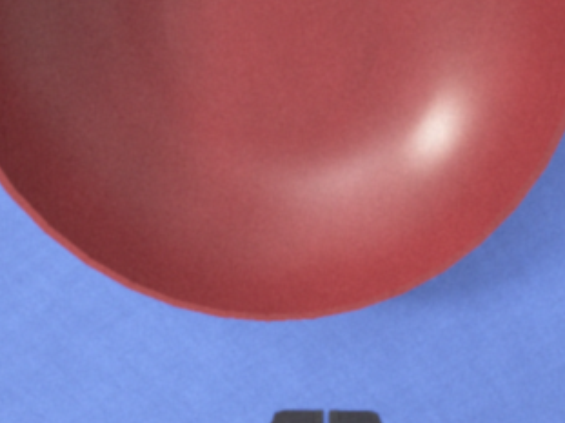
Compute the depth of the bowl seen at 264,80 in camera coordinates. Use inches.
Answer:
That's 8.9 in.
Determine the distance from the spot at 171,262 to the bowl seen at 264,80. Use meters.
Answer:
approx 0.071 m
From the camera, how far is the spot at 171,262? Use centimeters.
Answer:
Maybe 22.2 cm.
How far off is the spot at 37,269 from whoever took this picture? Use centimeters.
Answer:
The camera is 26.3 cm from the spot at 37,269.
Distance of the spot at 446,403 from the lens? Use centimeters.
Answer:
Roughly 29.5 cm.
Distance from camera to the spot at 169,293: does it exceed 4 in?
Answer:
Yes.
